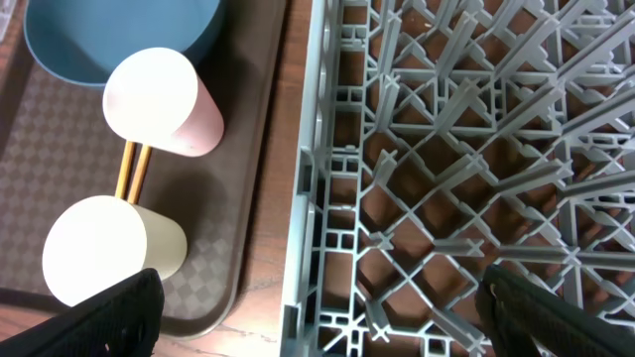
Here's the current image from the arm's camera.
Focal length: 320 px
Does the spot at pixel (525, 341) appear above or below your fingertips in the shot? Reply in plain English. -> In the shot, the spot at pixel (525, 341) is below the fingertips.
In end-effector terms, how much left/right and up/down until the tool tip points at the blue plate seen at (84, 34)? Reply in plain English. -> The move is 251 mm left and 69 mm up.
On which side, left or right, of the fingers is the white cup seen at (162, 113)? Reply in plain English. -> For the white cup seen at (162, 113), it's left.
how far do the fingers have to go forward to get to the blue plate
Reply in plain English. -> 305 mm in the pointing direction.
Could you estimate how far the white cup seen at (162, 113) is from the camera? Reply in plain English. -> It's roughly 241 mm from the lens.
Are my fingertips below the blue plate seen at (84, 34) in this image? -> Yes.
